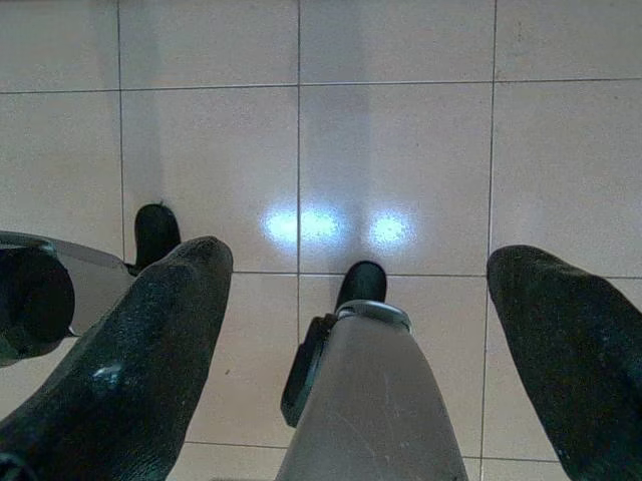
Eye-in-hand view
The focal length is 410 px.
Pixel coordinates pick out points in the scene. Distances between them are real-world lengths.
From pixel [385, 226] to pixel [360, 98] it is 7.9 inches.
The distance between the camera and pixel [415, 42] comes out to 23.8 inches.
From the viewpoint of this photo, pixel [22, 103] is 25.3 inches away.
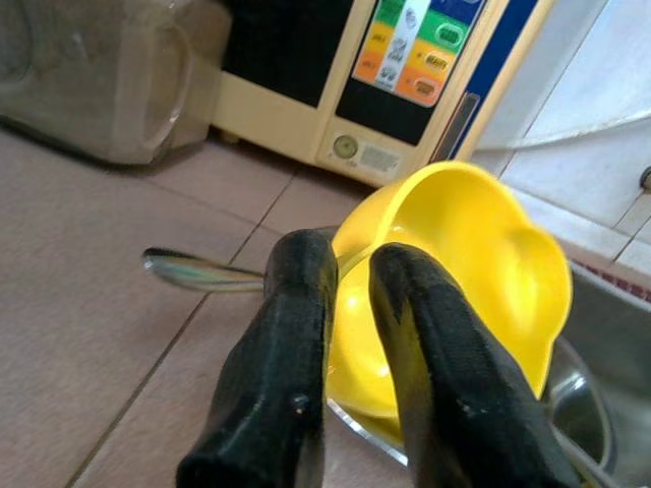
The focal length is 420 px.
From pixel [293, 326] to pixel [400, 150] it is 11.2 inches.
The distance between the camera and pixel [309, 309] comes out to 2.7 inches.
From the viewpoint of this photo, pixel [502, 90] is 12.3 inches away.
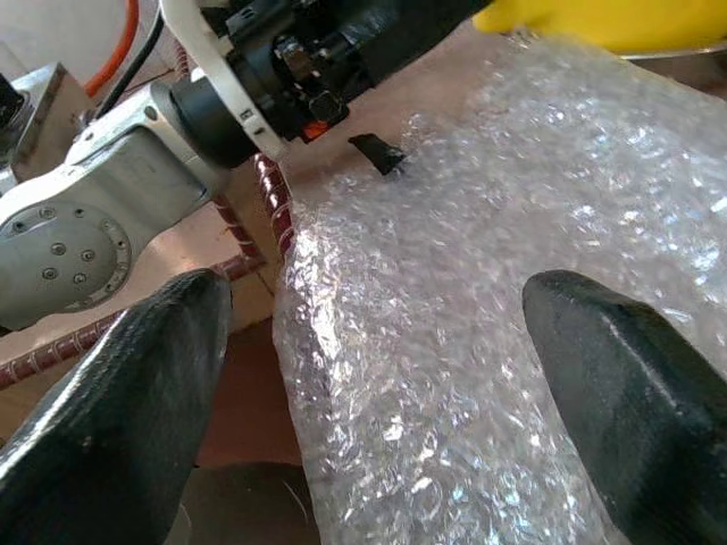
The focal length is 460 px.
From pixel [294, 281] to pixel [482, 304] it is 3.0 inches.
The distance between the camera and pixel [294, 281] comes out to 6.9 inches.
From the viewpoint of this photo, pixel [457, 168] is 6.7 inches away.
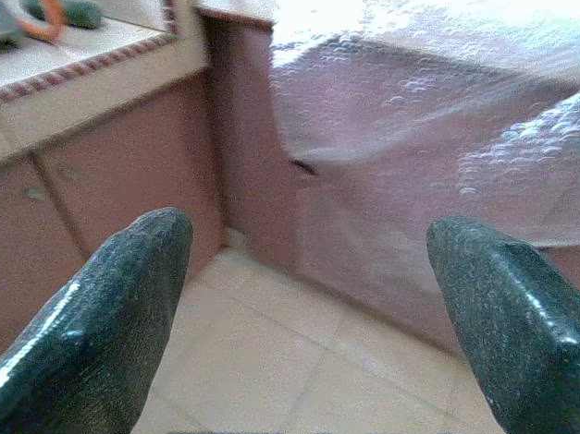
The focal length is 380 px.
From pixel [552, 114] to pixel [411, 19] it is 7.4 inches.
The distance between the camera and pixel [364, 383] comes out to 33.2 inches.
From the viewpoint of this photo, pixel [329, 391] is 32.8 inches away.
